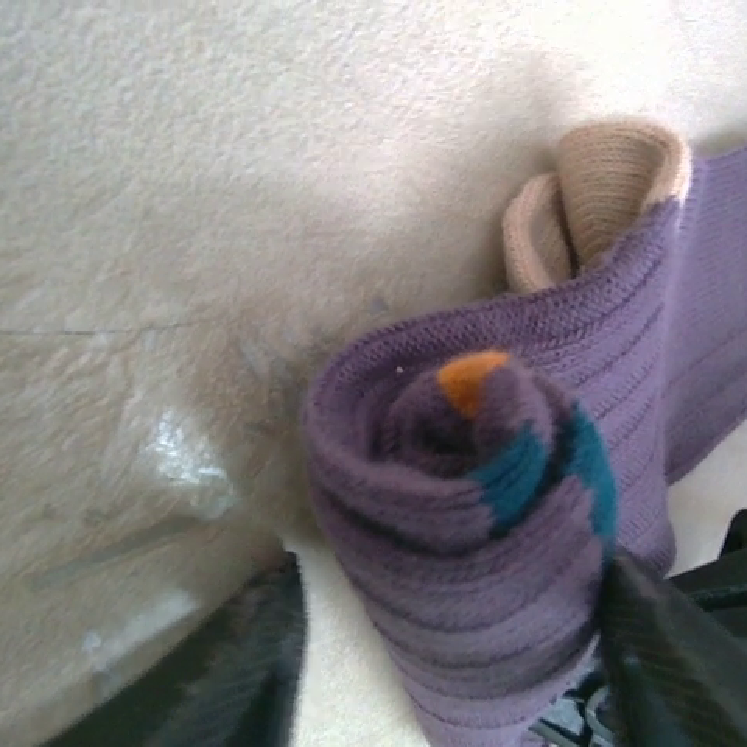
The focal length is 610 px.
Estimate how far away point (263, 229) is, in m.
0.082
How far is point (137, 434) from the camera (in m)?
0.077
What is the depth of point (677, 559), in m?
0.205
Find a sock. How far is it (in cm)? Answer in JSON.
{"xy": [473, 512], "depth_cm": 7.2}
